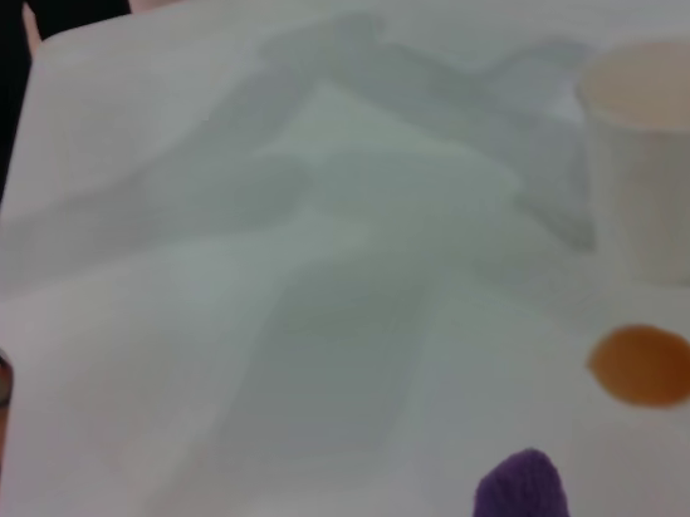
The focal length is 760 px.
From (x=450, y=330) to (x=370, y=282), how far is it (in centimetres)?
5.1

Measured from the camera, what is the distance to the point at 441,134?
447 millimetres

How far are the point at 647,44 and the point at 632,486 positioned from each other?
18.6 cm

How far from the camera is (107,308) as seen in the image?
380 millimetres

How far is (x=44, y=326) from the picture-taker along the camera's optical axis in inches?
14.84

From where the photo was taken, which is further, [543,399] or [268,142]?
[268,142]

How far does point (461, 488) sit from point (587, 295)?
0.357 feet

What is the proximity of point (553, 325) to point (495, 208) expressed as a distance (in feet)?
0.282

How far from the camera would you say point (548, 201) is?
0.382 metres

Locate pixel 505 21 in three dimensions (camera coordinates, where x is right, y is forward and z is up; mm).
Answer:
(115, 544, 169)

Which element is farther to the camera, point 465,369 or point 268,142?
point 268,142

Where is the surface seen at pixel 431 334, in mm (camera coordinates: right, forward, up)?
(38, 327, -33)

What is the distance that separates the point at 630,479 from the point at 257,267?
201 millimetres

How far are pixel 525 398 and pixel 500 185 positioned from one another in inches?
5.58

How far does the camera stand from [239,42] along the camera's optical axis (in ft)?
1.946

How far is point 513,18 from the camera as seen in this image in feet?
1.789

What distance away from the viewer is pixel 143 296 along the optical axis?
38.2 cm

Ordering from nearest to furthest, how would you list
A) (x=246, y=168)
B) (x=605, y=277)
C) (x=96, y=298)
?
(x=605, y=277) → (x=96, y=298) → (x=246, y=168)

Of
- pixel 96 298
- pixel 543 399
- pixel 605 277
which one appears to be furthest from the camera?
pixel 96 298

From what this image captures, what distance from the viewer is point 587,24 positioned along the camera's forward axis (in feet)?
1.702

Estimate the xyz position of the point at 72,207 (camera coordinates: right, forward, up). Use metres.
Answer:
(-0.159, 0.453, 0.030)

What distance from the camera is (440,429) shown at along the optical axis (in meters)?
0.290

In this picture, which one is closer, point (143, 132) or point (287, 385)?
point (287, 385)
